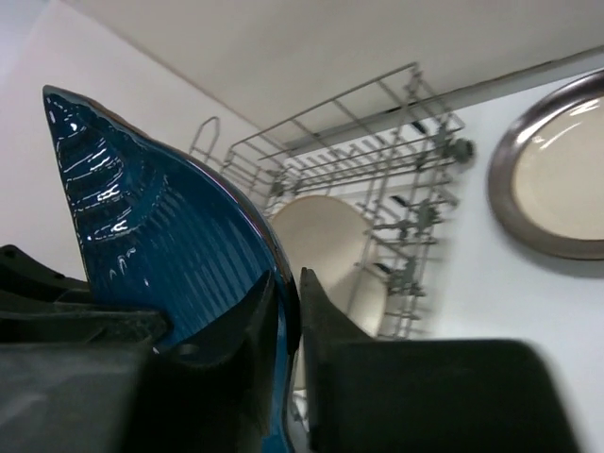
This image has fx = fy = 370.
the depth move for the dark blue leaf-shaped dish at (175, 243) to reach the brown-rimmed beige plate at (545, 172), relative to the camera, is farther
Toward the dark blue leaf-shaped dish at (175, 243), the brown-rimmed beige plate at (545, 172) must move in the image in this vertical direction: down.
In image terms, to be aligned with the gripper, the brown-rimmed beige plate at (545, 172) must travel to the left.
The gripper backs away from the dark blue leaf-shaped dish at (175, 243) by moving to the right.
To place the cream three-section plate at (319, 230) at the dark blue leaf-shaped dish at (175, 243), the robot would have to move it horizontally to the left in the image.
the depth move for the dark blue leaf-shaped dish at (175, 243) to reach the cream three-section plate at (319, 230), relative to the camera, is farther
